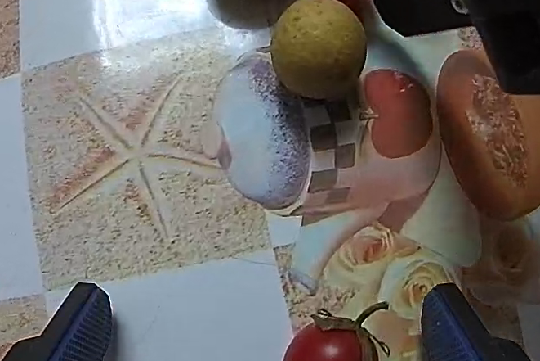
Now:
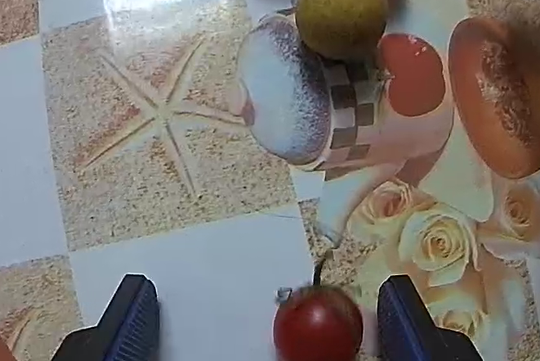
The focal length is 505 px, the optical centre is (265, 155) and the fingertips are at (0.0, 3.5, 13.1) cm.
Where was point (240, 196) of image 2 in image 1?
[213, 241]
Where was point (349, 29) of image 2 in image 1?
[328, 66]
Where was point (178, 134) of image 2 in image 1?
[152, 177]
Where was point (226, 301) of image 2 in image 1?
[199, 347]
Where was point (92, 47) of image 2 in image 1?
[70, 87]
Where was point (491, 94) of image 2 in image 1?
[482, 131]
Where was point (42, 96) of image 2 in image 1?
[21, 135]
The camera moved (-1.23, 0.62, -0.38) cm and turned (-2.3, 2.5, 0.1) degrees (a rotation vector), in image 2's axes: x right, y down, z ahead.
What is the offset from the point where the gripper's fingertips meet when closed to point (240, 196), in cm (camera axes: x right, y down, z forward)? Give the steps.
Same point in image 1: (213, 241)
Lens distortion: small
Without the rotation = (213, 241) rotated by (2.3, -2.5, -0.1) degrees = (191, 221)
Shift in x = 191 - 240 = -49 px
Pixels from centre = 191 - 265 = -74 px
Depth = (focal length * move right - pixels from centre * move ahead) / shift = (505 * (-1.23) - (-74) * (-0.38)) / (-49) = (-621.15 - 28.12) / (-49) = -649.27 / (-49) = 13.3 cm
Right of the camera = (x - centre x) * depth / focal length = (240 - 265) * 13.3 / 505 = -0.7 cm
Down from the camera = (y - centre y) * depth / focal length = (196 - 155) * 13.3 / 505 = 1.1 cm
From the fingertips = (right, down, depth) - fingertips = (-0.7, 1.1, 13.3) - (0.0, 3.5, 13.1) = (-0.7, -2.4, 0.2) cm
Between the fingers? no
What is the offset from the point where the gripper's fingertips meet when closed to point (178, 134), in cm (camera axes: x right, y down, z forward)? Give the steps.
Same point in image 1: (152, 177)
Lens distortion: small
Without the rotation = (152, 177) rotated by (2.3, -2.5, -0.1) degrees = (129, 157)
Shift in x = 129 - 178 = -49 px
Pixels from centre = 129 - 265 = -136 px
Depth = (focal length * move right - pixels from centre * move ahead) / shift = (505 * (-1.23) - (-136) * (-0.38)) / (-49) = (-621.15 - 51.68) / (-49) = -672.83 / (-49) = 13.7 cm
Right of the camera = (x - centre x) * depth / focal length = (178 - 265) * 13.7 / 505 = -2.4 cm
Down from the camera = (y - centre y) * depth / focal length = (134 - 155) * 13.7 / 505 = -0.6 cm
From the fingertips = (right, down, depth) - fingertips = (-2.4, -0.6, 13.7) - (0.0, 3.5, 13.1) = (-2.4, -4.1, 0.6) cm
Between the fingers? no
